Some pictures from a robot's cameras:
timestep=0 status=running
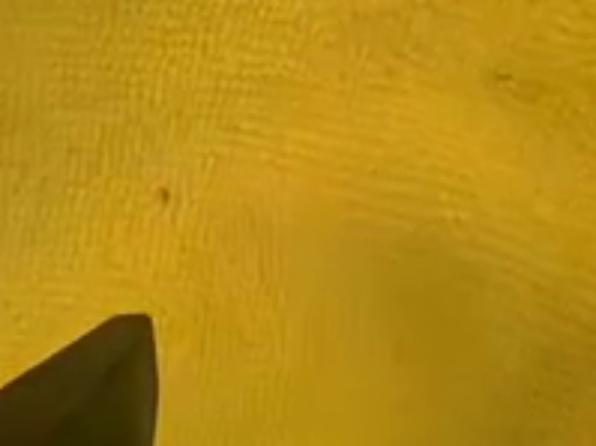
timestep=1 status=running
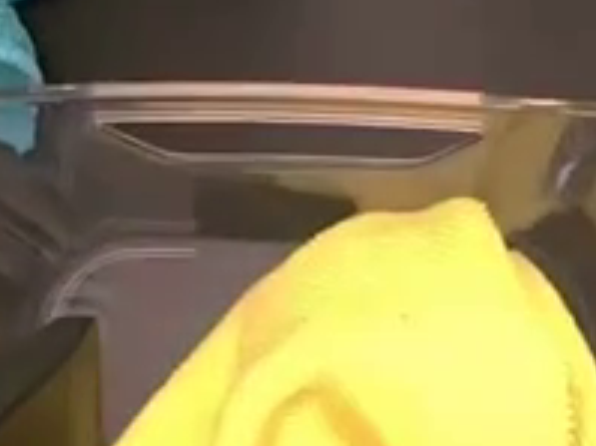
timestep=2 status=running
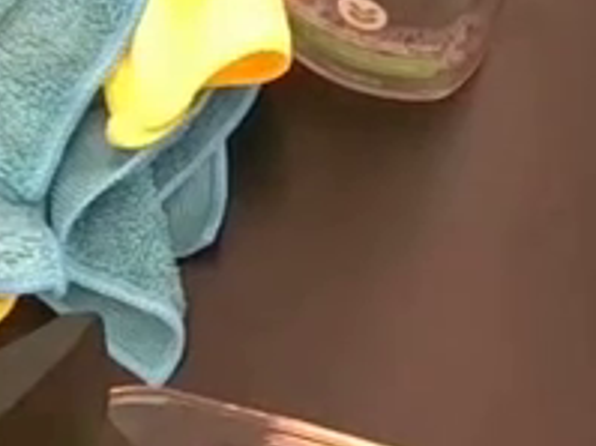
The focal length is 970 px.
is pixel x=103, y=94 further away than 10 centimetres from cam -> Yes.
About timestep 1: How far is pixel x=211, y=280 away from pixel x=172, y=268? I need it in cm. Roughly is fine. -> Straight line: 1 centimetre.
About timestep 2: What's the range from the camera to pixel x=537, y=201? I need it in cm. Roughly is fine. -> It's 33 centimetres away.
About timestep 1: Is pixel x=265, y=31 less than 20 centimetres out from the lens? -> No.
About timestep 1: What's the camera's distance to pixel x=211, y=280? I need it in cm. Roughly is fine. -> It's about 27 centimetres away.
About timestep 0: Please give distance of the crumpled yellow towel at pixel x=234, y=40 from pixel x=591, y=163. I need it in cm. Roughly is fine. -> I'd say 5 centimetres.
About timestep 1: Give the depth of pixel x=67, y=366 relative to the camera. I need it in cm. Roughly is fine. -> Its depth is about 9 centimetres.
